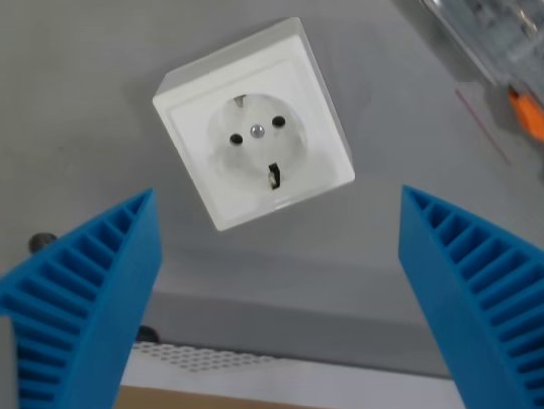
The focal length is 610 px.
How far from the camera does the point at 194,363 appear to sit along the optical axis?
1.049 feet

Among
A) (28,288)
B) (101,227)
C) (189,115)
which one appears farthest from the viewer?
(189,115)

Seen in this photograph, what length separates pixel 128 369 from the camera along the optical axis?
31.0 cm

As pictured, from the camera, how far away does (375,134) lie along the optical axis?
0.931ft

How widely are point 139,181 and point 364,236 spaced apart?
0.11m

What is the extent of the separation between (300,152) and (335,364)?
14.6cm

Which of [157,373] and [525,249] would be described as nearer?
[525,249]

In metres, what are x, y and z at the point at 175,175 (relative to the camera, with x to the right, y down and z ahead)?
(-0.047, -0.014, 0.295)

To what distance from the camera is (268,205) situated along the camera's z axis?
0.808 feet

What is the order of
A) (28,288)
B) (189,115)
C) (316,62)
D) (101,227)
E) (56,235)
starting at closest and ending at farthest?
(28,288) < (101,227) < (189,115) < (316,62) < (56,235)

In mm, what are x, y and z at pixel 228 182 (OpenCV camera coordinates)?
(-18, -9, 245)

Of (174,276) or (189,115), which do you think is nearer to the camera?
(189,115)

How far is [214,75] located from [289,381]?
168 millimetres

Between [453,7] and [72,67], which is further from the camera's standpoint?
[72,67]

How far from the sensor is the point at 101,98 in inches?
11.06

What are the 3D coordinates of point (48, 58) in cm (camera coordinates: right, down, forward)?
(-9.9, -6.5, 27.4)

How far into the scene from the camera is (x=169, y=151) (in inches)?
11.42

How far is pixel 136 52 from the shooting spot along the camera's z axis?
0.27m

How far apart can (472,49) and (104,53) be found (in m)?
0.16

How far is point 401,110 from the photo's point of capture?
279mm

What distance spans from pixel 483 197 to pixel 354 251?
2.66 inches

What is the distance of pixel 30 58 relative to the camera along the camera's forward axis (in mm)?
274
